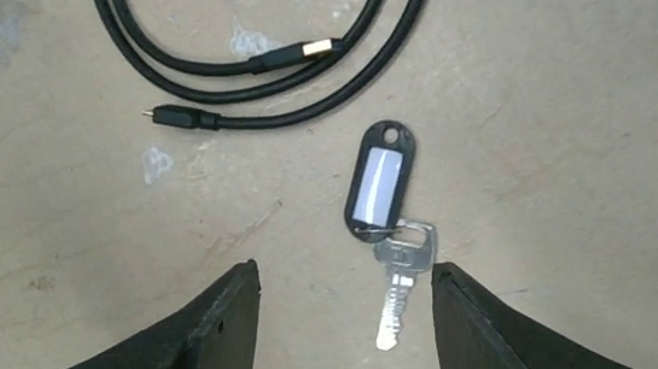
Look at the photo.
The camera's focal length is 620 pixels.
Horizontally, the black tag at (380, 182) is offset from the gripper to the right.
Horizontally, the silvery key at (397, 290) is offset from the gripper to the right.
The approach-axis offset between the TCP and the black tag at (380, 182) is 76 millimeters.
